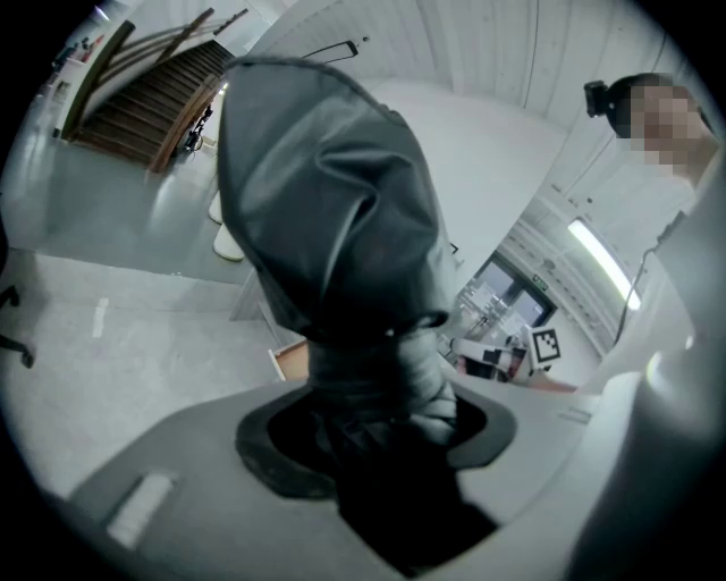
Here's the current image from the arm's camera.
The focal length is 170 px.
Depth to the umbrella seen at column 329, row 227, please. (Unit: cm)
About 6.2 cm
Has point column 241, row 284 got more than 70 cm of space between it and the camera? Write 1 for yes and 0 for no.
1
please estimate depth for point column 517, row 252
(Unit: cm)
About 238.0 cm
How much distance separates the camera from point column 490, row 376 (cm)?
About 25.2 cm
